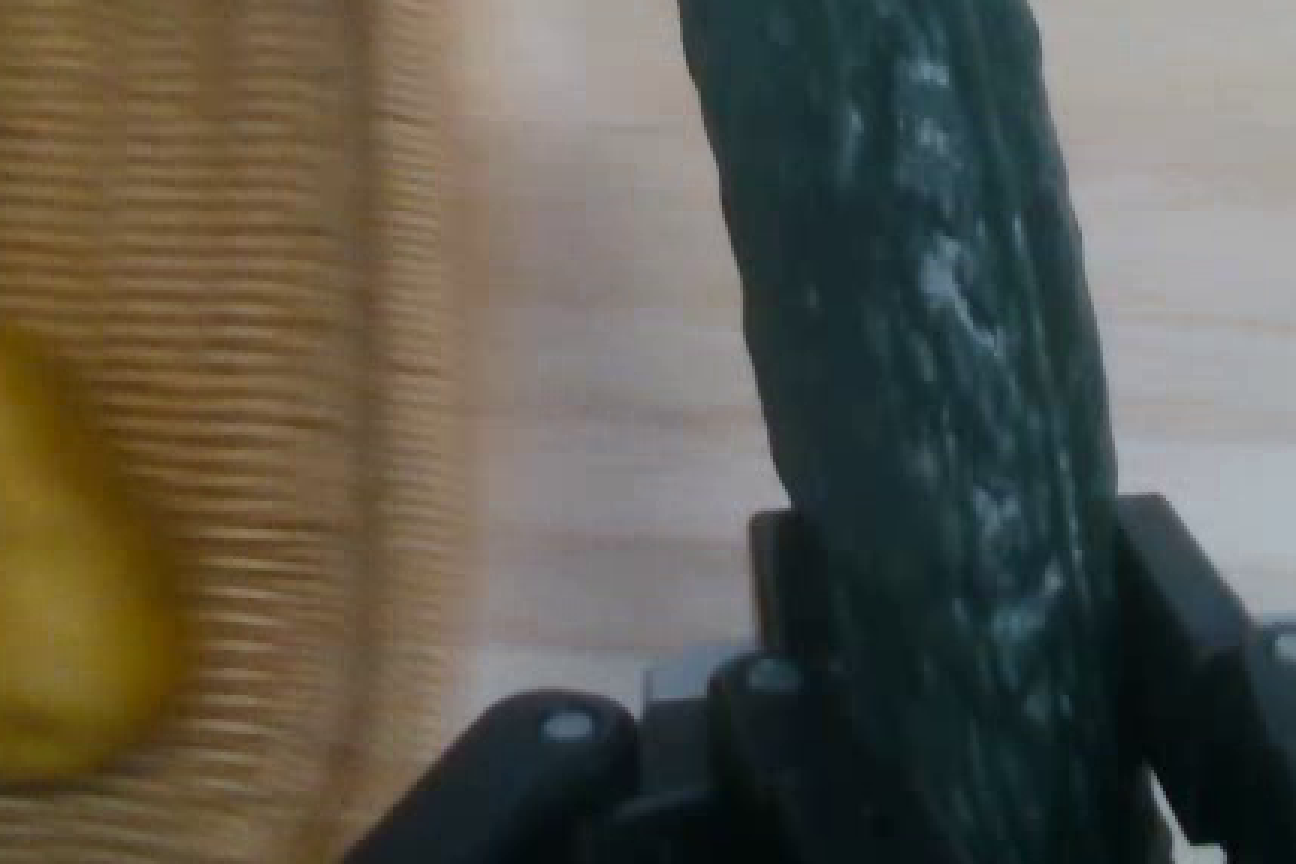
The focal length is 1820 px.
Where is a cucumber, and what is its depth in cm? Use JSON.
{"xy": [907, 339], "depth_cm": 15.5}
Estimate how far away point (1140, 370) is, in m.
0.356
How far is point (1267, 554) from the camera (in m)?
0.345
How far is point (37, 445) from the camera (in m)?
0.356
